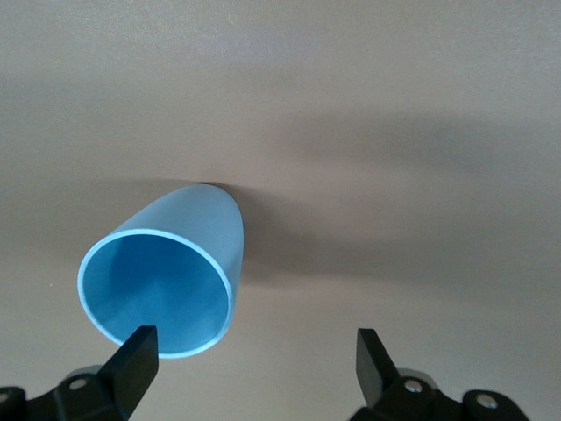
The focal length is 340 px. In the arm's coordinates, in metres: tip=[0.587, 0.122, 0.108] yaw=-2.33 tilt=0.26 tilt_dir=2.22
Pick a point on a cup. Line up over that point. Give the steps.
Cup: at (166, 276)
Spot straight below the gripper: (273, 234)
Offset right in the picture ~ -0.070 m
Offset up in the picture ~ -0.009 m
Picture right, in the arm's axes = (cos(yaw), sin(yaw)) = (cos(-2.33), sin(-2.33)) = (-0.688, -0.725)
Picture up, in the arm's axes = (-sin(yaw), cos(yaw)) = (0.725, -0.688)
Move = offset right * picture right + offset up * picture up = -0.070 * (-0.688, -0.725) + (-0.009) * (0.725, -0.688) = (0.042, 0.057) m
Goal = tip + move = (0.587, 0.122) + (0.042, 0.057) = (0.629, 0.179) m
Distance to move = sqrt(0.042**2 + 0.057**2) = 0.071 m
Lined up already (within 0.02 m)? 0.071 >= 0.02, so no
